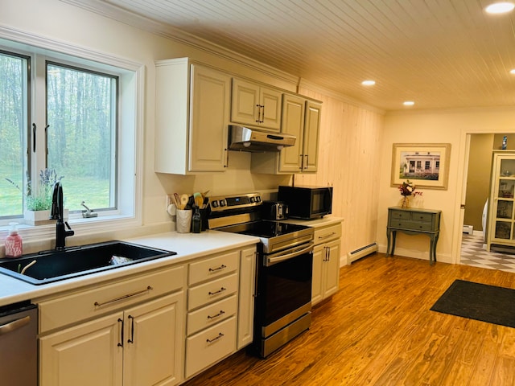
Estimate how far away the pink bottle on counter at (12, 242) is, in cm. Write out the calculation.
Endpoints: (14, 222), (13, 257)
True span: about 18.5 cm
Span in pixels = sqrt((14 - 13)^2 + (257 - 222)^2) = 35 px
Focal length: about 410 px
Distance = focal length * true span / span in pixels = 410 * 18.5 / 35 = 216.7 cm
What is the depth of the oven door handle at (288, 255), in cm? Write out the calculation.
Endpoints: (263, 262), (313, 247)
True span: about 39.8 cm
Span in pixels = sqrt((313 - 263)^2 + (262 - 247)^2) = 52 px
Distance = focal length * true span / span in pixels = 410 * 39.8 / 52 = 313.8 cm
